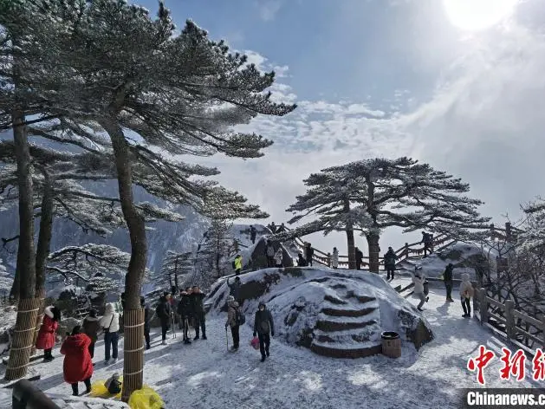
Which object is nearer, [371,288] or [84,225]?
[371,288]

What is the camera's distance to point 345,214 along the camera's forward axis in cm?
1686

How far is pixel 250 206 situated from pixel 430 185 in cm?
1331

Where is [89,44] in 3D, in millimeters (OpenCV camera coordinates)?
(-3220, -2816, 5710)

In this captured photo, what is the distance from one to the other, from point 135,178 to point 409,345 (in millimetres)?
10226

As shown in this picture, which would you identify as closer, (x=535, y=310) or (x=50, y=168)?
(x=50, y=168)

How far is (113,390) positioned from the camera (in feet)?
22.9

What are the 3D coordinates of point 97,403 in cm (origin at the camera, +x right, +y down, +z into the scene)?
(-272, 310, 505)

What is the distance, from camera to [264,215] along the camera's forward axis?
362 inches

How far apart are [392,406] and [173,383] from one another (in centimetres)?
500

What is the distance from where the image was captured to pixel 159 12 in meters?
5.37

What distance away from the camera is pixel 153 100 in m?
7.49

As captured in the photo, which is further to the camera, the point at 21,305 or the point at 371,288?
the point at 371,288

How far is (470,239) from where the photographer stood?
671 inches

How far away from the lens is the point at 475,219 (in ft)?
58.7

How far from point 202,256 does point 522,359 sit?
2606 cm

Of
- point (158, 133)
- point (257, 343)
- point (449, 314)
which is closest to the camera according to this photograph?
point (158, 133)

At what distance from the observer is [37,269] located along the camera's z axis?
11684mm

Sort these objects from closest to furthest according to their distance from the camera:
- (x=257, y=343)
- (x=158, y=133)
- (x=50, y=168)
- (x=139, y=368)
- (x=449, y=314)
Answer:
(x=139, y=368) < (x=158, y=133) < (x=257, y=343) < (x=50, y=168) < (x=449, y=314)

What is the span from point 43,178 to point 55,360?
676 cm

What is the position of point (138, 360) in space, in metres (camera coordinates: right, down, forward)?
(-2.82, 3.27, 6.81)

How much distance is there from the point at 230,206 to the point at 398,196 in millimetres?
13170

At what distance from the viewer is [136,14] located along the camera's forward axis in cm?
527
